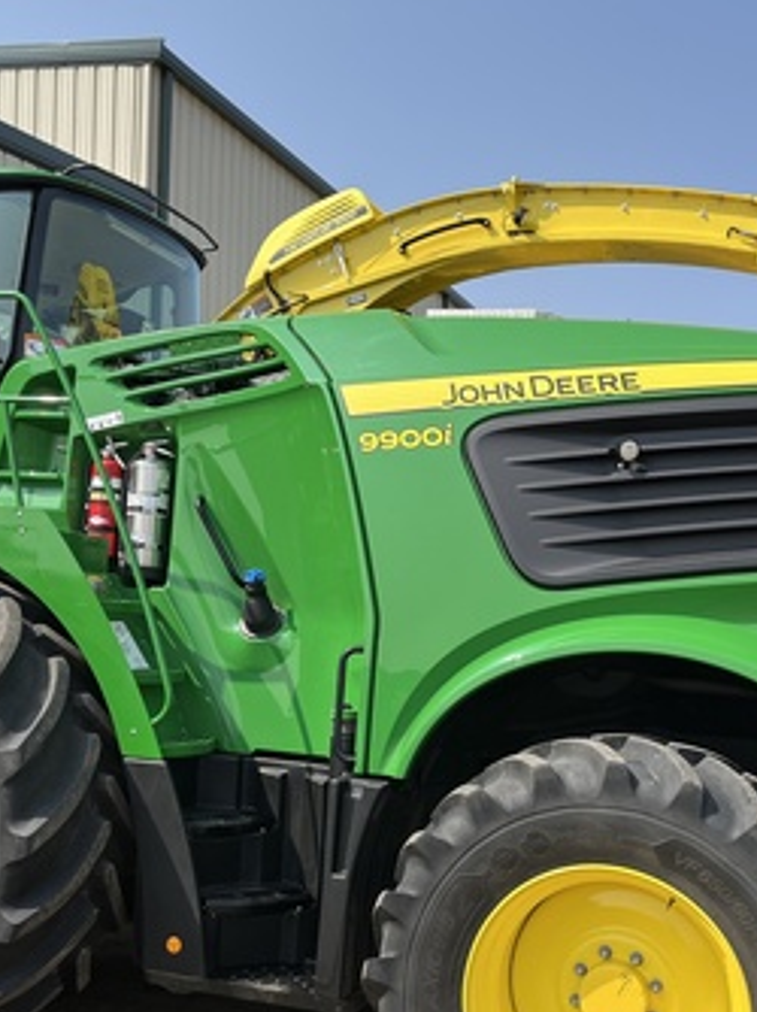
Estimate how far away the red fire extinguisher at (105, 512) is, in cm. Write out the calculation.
Endpoints: (112, 449), (108, 557)
True span: about 32.6 cm
Apparent span = sqrt((112 - 108)^2 + (557 - 449)^2) = 108 px
Focal length: about 1300 px
Depth = focal length * true span / apparent span = 1300 * 32.6 / 108 = 392.4 cm
